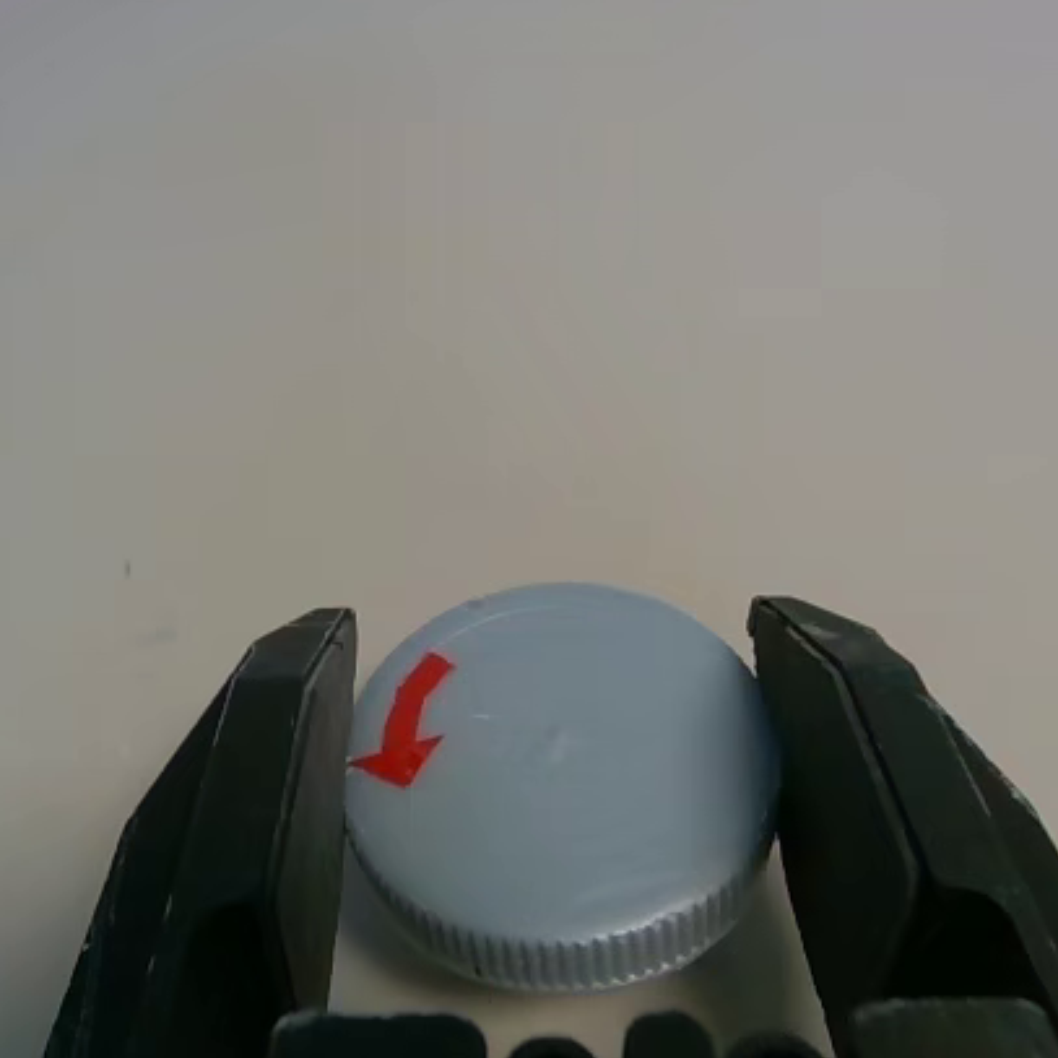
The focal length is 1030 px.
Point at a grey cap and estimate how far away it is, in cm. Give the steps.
Location: (560, 783)
Endpoints: (562, 583), (562, 991)
Apparent span = 991 - 583 = 408 px
Real span ~ 4.7 cm
Distance from the camera = focal length * real span / apparent span = 1030 * 4.7 / 408 = 11.9 cm
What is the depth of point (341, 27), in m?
0.313
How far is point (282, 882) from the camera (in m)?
0.079
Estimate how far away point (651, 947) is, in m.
0.101
